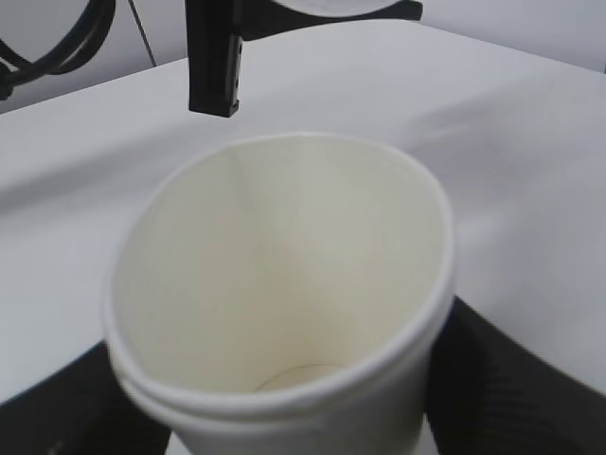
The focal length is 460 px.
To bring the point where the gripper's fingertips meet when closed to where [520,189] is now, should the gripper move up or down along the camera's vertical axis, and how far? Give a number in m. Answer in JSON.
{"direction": "up", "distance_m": 0.038}

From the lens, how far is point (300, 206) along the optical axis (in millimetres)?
133

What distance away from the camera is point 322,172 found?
12.5 centimetres

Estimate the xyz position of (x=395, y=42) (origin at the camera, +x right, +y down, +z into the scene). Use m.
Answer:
(0.109, -0.204, 0.567)

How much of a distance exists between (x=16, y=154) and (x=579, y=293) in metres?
0.529

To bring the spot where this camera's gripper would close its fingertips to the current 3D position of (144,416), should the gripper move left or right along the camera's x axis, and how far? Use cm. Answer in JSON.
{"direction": "left", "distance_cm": 2.9}

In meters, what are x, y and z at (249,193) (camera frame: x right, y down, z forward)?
(-0.016, -0.005, 0.131)

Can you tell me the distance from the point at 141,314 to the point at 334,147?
0.198 feet

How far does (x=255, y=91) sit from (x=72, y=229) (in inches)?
10.02

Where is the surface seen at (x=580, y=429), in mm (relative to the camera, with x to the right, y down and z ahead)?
(36, 28, 60)

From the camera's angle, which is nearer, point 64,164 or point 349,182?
point 349,182

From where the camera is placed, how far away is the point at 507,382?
7.4 centimetres

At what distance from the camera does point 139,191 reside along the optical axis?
1.243ft

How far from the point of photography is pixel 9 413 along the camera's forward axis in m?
0.067

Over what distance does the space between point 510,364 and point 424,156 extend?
10.61 inches

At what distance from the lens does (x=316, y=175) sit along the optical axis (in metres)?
0.126

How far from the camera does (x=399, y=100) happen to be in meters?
0.426

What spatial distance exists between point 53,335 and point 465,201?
0.817 ft

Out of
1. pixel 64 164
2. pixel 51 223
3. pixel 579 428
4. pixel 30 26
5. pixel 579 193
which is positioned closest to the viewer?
pixel 579 428

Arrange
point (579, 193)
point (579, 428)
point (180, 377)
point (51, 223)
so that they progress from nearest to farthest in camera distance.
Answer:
point (579, 428), point (180, 377), point (579, 193), point (51, 223)

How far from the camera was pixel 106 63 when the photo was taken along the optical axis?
24.79 inches

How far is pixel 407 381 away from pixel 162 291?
5.8 cm

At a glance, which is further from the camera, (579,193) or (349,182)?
(579,193)

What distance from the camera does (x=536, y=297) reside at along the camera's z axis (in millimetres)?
214

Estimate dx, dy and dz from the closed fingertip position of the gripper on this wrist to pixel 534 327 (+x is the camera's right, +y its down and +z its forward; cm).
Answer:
(9.9, 2.5, 8.0)

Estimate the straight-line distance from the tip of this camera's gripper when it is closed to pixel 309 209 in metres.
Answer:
0.028

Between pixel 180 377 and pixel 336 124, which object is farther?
pixel 336 124
